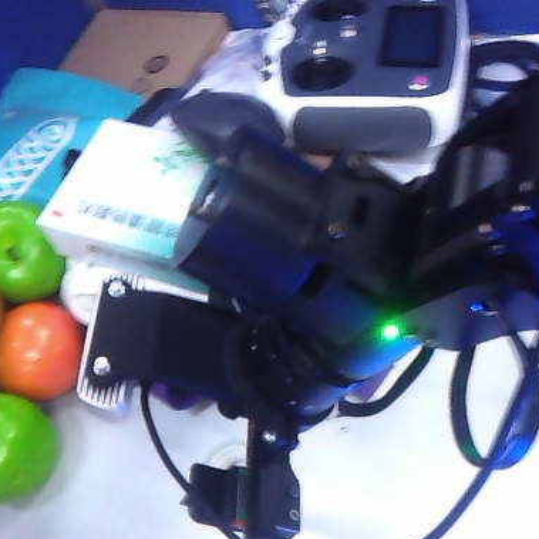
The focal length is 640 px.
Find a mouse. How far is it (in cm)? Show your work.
Pixel: (208, 117)
Edge pixels: (179, 130), (271, 110)
Apparent size = sqrt((271 - 179)^2 + (130 - 110)^2) = 94 px
Physical size: about 6.6 cm
Depth = focal length * physical size / apparent size = 640 * 6.6 / 94 = 44.9 cm
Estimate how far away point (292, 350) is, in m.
0.290
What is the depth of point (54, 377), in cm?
48.9
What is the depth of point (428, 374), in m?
0.443
